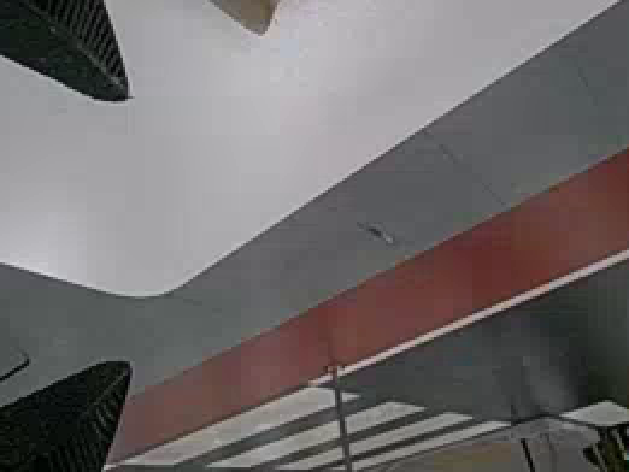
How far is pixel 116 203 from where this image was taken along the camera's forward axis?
0.338 m

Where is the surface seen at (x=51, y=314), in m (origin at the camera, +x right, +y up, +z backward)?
(-1.063, -0.317, -2.156)

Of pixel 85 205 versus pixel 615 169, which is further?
pixel 615 169

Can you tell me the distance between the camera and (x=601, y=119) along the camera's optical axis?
1563 millimetres

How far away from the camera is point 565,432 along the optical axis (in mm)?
6343

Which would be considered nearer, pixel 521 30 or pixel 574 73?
pixel 521 30

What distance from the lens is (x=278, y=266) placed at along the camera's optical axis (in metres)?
2.056

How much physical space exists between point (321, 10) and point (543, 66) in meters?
1.306

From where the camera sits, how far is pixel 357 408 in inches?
162.02

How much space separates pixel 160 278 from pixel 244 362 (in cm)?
259.2

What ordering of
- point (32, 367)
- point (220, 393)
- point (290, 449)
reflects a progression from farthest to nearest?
point (290, 449)
point (220, 393)
point (32, 367)

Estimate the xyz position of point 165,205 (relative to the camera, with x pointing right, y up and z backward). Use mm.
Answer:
(-97, 20, -345)

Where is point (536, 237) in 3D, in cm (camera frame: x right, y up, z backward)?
(92.9, -0.5, -215.5)

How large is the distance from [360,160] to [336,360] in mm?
2878

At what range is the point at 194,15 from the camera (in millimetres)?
234

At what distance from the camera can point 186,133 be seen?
0.294 meters

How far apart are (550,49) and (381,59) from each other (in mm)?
1244

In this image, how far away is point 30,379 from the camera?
2700 millimetres

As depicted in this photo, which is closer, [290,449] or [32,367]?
[32,367]

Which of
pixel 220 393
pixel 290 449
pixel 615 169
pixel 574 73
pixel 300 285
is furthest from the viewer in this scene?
pixel 290 449

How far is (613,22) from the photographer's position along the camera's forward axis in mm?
1259

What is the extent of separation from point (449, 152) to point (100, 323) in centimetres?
162.9

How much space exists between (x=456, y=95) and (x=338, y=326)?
243.8 cm
